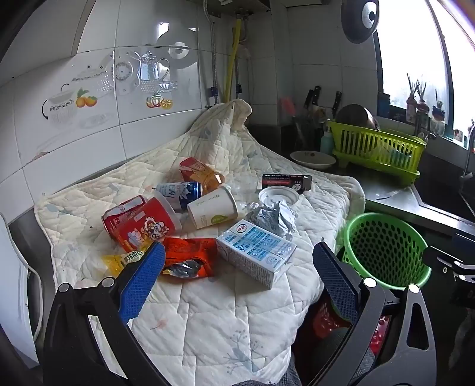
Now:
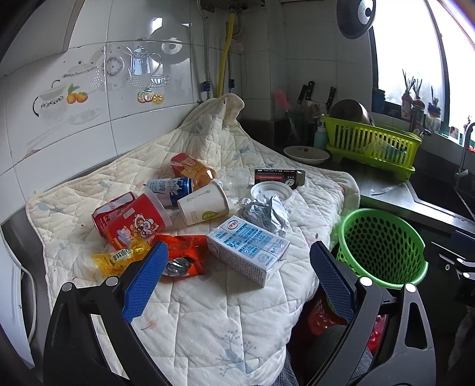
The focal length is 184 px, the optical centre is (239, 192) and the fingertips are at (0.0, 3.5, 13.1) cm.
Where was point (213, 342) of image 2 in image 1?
[221, 341]
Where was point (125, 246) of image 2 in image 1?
[135, 247]
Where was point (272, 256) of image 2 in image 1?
[279, 259]
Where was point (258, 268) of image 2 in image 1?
[266, 270]
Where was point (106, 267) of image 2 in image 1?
[117, 269]
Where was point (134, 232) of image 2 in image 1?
[145, 234]
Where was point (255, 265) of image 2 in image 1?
[263, 267]
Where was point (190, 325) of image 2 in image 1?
[199, 325]
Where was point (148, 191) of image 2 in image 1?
[158, 195]
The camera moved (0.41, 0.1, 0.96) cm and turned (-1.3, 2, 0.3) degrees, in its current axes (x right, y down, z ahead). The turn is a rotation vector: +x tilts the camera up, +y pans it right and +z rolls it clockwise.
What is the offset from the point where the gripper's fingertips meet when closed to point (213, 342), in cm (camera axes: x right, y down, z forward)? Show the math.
Match in image 1: (221, 341)
Lens distortion: too large to triangulate
Depth ≈ 15.5 cm
Right of the camera ≈ -2.9 cm
Down from the camera ≈ 17.1 cm
From the fingertips = (right, down, depth) - fingertips = (-2.9, 17.1, 15.5) - (0.0, 3.5, 13.1) = (-2.9, 13.6, 2.4) cm
Would closing now pinch that exact spot? no
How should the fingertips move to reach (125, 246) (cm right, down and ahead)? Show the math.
Match in image 1: (135, 247)
Lens distortion: too large to triangulate
Depth ≈ 25.7 cm
Right of the camera ≈ -19.1 cm
Down from the camera ≈ 9.1 cm
From the fingertips = (right, down, depth) - fingertips = (-19.1, 9.1, 25.7) - (0.0, 3.5, 13.1) = (-19.1, 5.6, 12.6) cm
Would closing now pinch that exact spot? no
